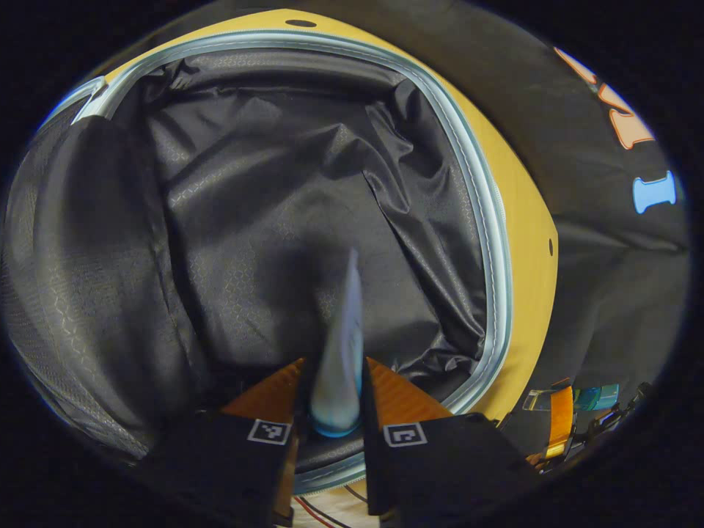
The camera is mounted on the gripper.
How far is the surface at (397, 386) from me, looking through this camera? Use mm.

95 millimetres

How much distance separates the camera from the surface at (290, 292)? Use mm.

130 millimetres

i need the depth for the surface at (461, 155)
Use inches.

5.1 inches

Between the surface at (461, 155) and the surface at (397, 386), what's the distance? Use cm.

16.0 centimetres

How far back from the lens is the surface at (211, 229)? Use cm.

10.8 centimetres

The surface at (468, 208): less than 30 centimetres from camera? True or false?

true

